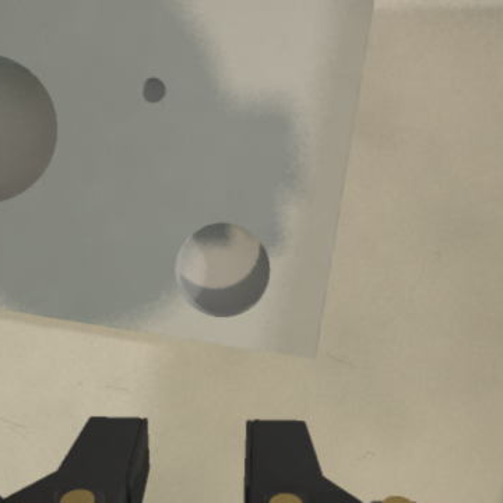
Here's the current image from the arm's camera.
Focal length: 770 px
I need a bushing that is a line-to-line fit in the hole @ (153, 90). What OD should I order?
0.006 meters

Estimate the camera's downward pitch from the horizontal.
87 degrees

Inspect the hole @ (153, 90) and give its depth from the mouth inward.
0.003 meters

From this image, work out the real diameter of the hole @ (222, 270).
0.021 meters

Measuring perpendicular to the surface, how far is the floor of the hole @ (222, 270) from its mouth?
0.008 meters

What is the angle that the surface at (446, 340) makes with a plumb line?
90 degrees

